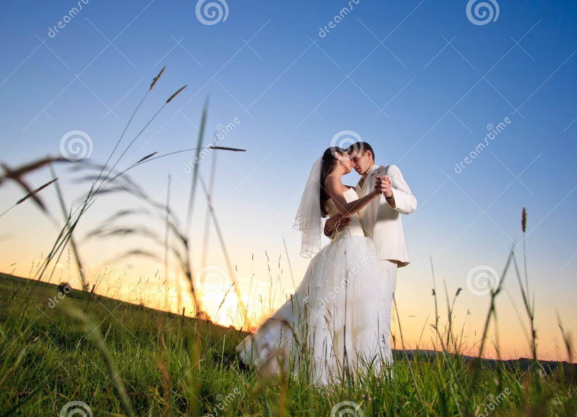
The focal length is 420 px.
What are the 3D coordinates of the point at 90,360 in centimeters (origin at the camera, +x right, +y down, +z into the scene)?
(-144, 111, 298)

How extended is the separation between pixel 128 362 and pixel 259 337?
175 centimetres

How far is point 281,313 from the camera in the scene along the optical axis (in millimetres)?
4693

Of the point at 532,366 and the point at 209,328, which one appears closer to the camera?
the point at 532,366

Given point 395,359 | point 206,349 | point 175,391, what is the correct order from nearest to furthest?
1. point 395,359
2. point 175,391
3. point 206,349

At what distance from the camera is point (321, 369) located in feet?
7.80

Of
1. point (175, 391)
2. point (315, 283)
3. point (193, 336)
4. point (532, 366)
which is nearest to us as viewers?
point (193, 336)

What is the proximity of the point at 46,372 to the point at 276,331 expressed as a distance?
2.41 m

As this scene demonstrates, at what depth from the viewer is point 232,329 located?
4.68 meters

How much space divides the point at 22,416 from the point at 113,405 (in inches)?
21.4

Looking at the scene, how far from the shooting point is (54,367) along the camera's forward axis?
2.65 metres

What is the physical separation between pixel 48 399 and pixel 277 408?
1.23 meters

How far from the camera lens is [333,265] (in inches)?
180

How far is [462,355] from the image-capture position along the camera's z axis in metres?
4.03

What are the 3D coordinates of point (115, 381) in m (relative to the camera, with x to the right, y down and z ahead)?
(-0.26, 0.26, 0.61)

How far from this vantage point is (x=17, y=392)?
2.03 meters

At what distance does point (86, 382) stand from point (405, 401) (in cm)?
191

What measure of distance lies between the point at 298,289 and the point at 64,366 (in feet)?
8.62

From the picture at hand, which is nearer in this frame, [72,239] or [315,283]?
[72,239]

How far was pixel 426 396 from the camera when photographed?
2437 mm

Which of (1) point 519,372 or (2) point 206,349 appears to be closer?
(2) point 206,349

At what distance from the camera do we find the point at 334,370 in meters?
3.99

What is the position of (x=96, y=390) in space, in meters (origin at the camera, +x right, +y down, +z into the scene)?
(-1.04, 0.99, 2.23)
